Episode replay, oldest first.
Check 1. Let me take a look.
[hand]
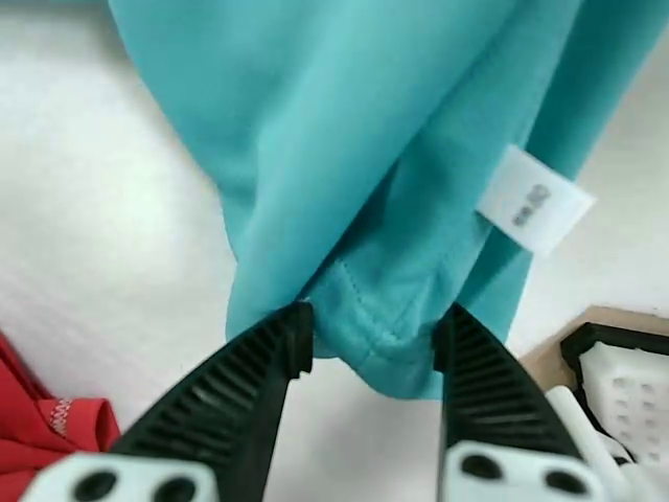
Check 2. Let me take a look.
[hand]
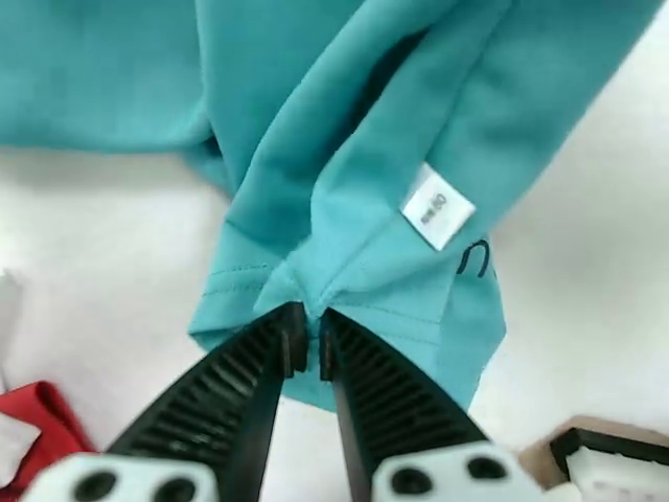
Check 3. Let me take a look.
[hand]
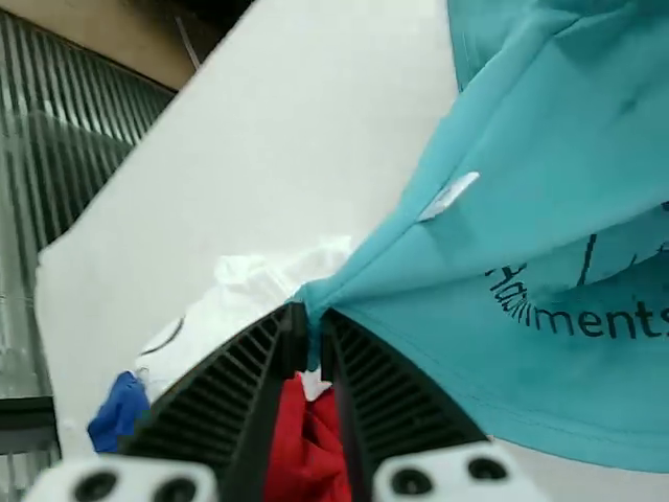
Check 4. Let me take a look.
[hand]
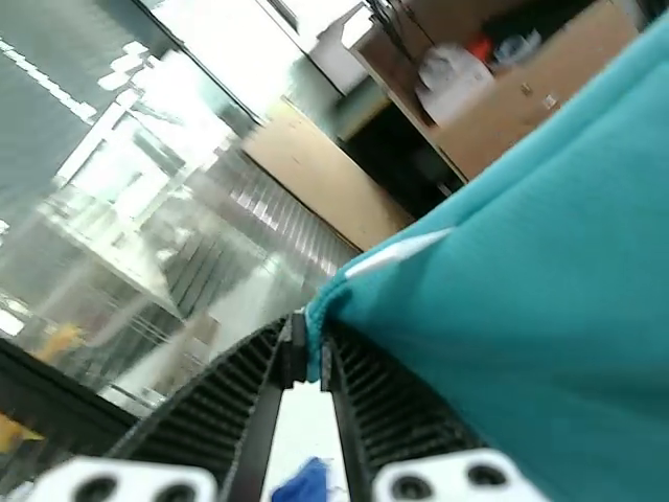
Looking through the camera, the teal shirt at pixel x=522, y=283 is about 4.5 inches away.
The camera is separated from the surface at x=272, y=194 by 97.3 inches.
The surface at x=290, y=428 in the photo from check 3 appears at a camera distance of 10.6 inches.
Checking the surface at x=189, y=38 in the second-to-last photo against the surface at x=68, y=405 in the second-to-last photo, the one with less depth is the surface at x=68, y=405 in the second-to-last photo.
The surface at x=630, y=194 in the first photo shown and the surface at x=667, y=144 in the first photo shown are 0.7 inches apart.
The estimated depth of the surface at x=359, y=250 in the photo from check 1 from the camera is 5.4 inches.
